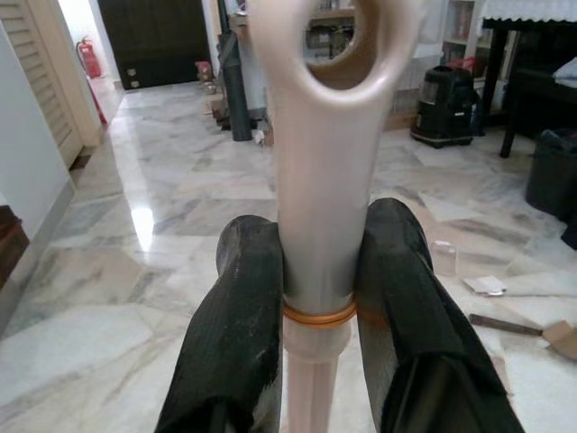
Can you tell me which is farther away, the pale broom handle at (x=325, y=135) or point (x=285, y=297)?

Point (x=285, y=297)

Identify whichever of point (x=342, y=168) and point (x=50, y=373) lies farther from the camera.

Point (x=50, y=373)

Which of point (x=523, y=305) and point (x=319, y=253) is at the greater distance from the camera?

Point (x=523, y=305)

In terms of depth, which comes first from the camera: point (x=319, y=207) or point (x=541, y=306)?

Point (x=319, y=207)

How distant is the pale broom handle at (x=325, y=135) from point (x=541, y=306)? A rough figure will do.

~127 centimeters

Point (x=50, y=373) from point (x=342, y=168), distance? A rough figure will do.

~121 centimeters

